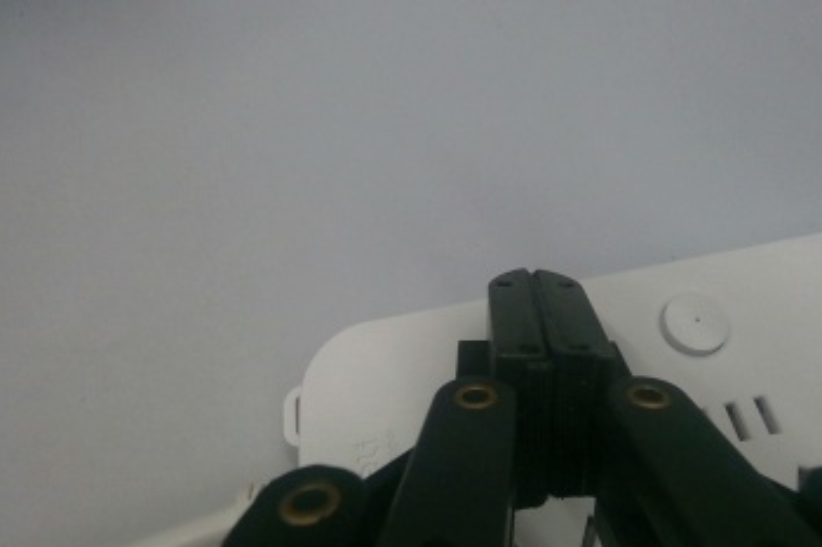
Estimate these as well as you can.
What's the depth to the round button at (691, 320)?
11.7cm
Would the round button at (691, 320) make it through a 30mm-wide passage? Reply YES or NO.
YES
